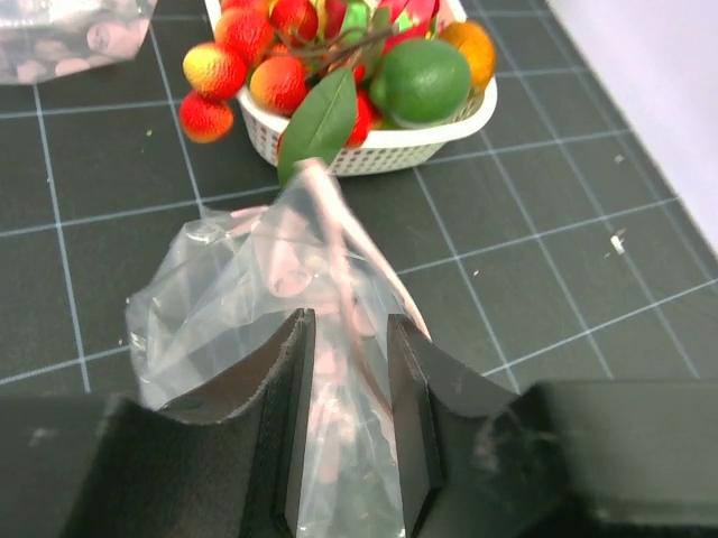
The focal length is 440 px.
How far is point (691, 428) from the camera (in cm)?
3.2
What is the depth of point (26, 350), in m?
0.293
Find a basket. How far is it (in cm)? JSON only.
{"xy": [393, 145], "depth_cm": 34.0}
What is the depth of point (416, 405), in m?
0.077
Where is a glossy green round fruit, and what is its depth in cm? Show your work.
Location: (420, 86)
Edges: (395, 122), (447, 44)
Apparent span = sqrt((447 - 395)**2 + (122 - 44)**2) = 94 px
Actual span ~ 6.8 cm
Depth = focal length * actual span / apparent span = 440 * 6.8 / 94 = 31.8 cm
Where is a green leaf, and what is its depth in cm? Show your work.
Location: (318, 131)
Edges: (279, 183), (354, 82)
Apparent span = sqrt((354 - 279)**2 + (183 - 82)**2) = 126 px
Actual span ~ 8.2 cm
Depth = focal length * actual span / apparent span = 440 * 8.2 / 126 = 28.6 cm
